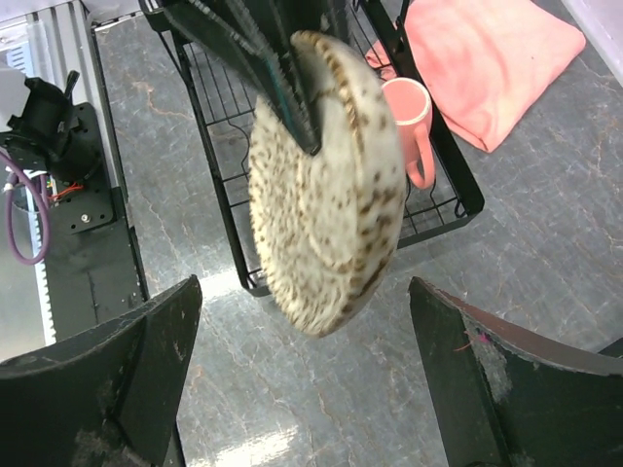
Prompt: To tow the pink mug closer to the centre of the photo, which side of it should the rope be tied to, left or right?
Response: Left.

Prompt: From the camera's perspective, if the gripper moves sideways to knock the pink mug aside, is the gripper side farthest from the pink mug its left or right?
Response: Left.

